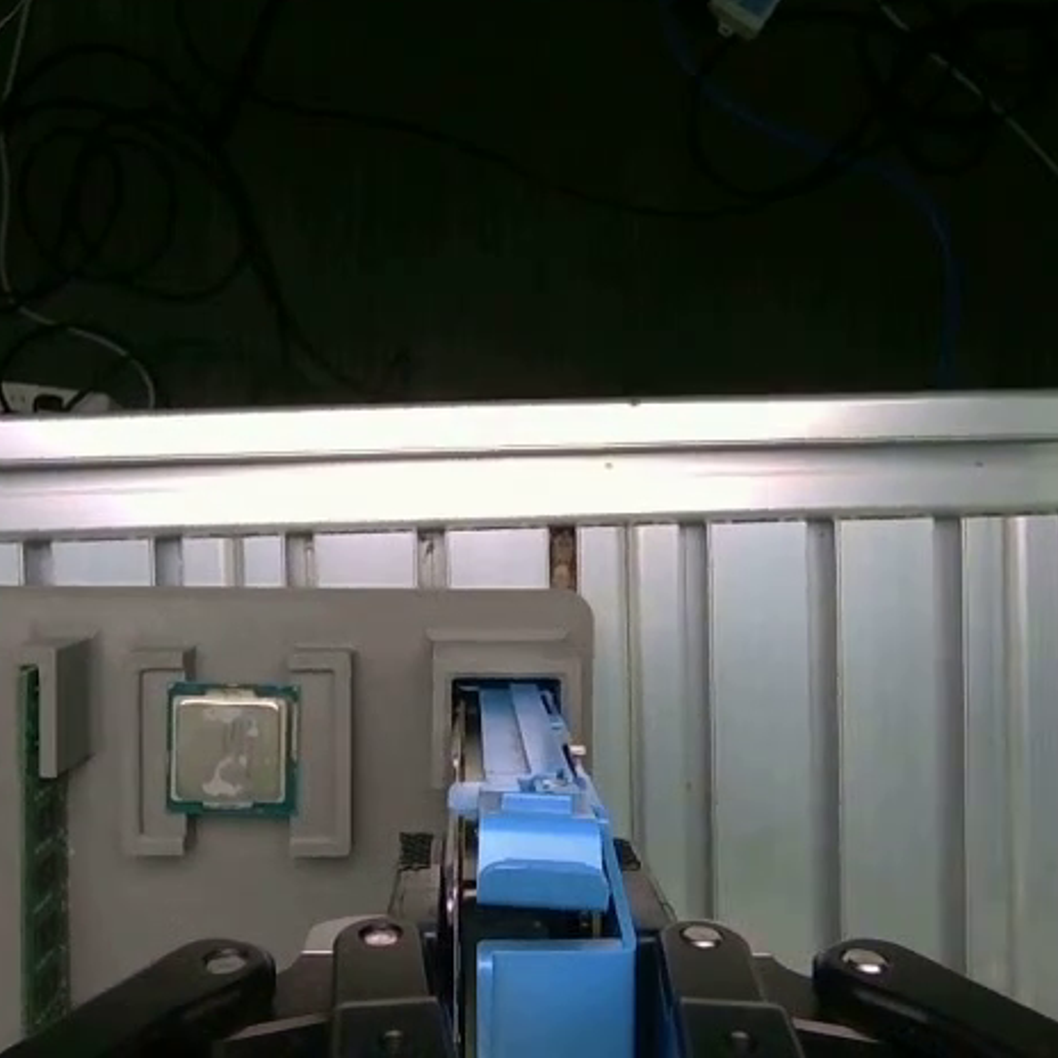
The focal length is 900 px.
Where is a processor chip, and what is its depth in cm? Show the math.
Position in the image: (231, 730)
Endpoints: (232, 687), (232, 812)
Size in pixels = 812 − 687 = 125 px
Actual size ≈ 3.6 cm
Distance = focal length × actual size / size in pixels = 900 × 3.6 / 125 = 25.9 cm
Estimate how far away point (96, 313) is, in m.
1.104
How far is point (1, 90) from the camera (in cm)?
110.3
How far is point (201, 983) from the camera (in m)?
0.097
